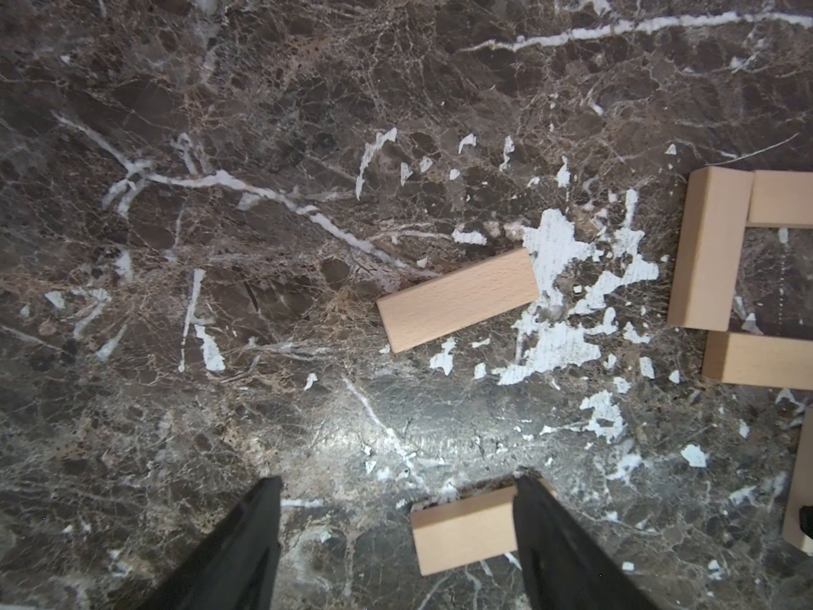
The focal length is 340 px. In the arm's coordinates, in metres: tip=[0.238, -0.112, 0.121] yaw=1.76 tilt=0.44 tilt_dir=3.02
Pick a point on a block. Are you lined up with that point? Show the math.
Block: pixel (492, 286)
Where the gripper would land: (372, 385)
Error right in the picture ≈ 0.065 m
Error up in the picture ≈ 0.055 m
Picture right, in the arm's axes = (cos(yaw), sin(yaw)) = (cos(1.76), sin(1.76)) = (-0.188, 0.982)
Picture up, in the arm's axes = (-sin(yaw), cos(yaw)) = (-0.982, -0.188)
Move = error right × picture right + error up × picture up = 0.065 × (-0.188, 0.982) + 0.055 × (-0.982, -0.188) = (-0.066, 0.053) m
New position = tip + move = (0.238, -0.112) + (-0.066, 0.053) = (0.172, -0.059) m
Distance to move = √((-0.066)² + 0.053²) = 0.085 m
Lined up (within 0.02 m)? 0.085 ≥ 0.02, so no
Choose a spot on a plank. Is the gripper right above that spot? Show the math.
Plank: pixel (746, 359)
Where the gripper would land: (372, 385)
Error right in the picture ≈ 0.228 m
Error up in the picture ≈ 0.012 m
Picture right, in the arm's axes = (cos(yaw), sin(yaw)) = (cos(1.76), sin(1.76)) = (-0.188, 0.982)
Picture up, in the arm's axes = (-sin(yaw), cos(yaw)) = (-0.982, -0.188)
Move = error right × picture right + error up × picture up = 0.228 × (-0.188, 0.982) + 0.012 × (-0.982, -0.188) = (-0.055, 0.222) m
New position = tip + move = (0.238, -0.112) + (-0.055, 0.222) = (0.183, 0.110) m
Distance to move = √((-0.055)² + 0.222²) = 0.229 m
Lined up (within 0.02 m)? 0.229 ≥ 0.02, so no
